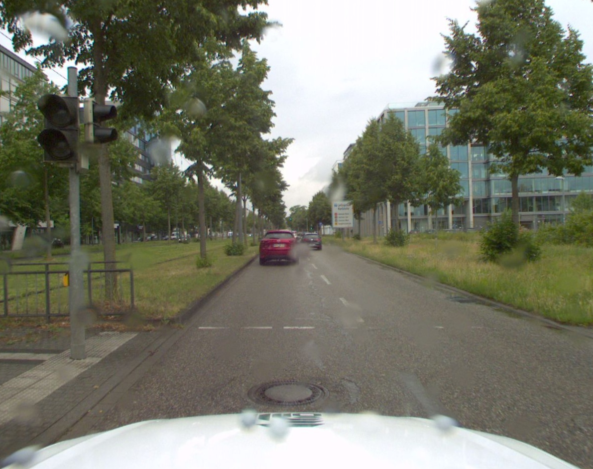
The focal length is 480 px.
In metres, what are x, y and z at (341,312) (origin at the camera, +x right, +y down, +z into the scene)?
(0.83, 1.44, 9.14)

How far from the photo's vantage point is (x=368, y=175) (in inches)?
1563

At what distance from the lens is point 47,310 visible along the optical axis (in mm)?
8918

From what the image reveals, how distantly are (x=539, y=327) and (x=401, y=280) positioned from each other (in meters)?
7.40

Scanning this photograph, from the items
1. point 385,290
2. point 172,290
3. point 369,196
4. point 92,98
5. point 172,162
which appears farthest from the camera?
point 172,162

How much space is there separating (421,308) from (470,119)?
10.1 metres

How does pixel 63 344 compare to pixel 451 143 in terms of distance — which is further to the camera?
pixel 451 143

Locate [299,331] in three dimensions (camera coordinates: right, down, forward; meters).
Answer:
(0.03, 1.47, 7.49)

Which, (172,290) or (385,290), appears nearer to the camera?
(172,290)

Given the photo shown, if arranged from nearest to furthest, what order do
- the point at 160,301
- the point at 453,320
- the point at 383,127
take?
the point at 453,320
the point at 160,301
the point at 383,127

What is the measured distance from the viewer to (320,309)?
967 centimetres

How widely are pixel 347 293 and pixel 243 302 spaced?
2872mm

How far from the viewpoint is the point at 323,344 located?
6.57 meters

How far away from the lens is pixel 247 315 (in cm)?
880

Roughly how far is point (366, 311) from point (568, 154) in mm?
11863

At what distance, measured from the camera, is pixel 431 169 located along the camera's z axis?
28.3 metres

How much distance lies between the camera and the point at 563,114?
1709cm

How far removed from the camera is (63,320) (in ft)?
25.2

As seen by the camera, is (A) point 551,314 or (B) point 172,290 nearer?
(A) point 551,314

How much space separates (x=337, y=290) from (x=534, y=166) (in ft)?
27.0

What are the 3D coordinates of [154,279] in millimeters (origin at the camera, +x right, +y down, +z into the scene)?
(-4281, 1330, 14304)

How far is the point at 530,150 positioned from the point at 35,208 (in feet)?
148

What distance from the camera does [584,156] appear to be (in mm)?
17698
